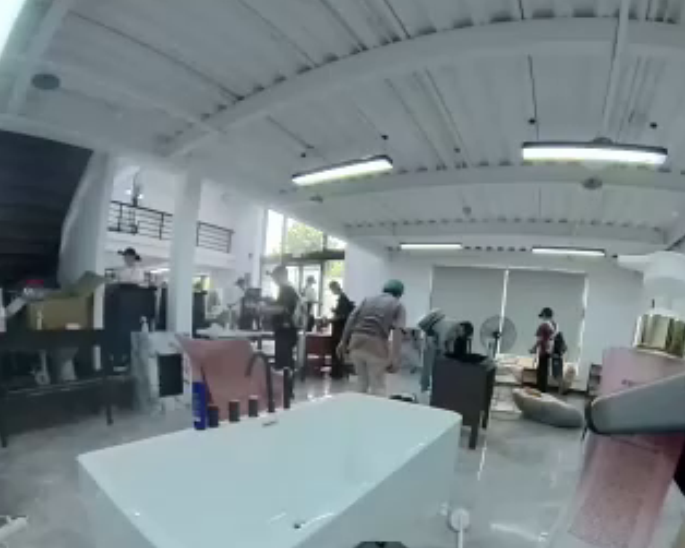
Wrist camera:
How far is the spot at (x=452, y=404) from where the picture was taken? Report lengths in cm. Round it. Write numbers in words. Two hundred fifty-seven centimetres.
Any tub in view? Yes.
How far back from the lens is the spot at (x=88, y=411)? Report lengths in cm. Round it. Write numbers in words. Two hundred sixty-eight centimetres.
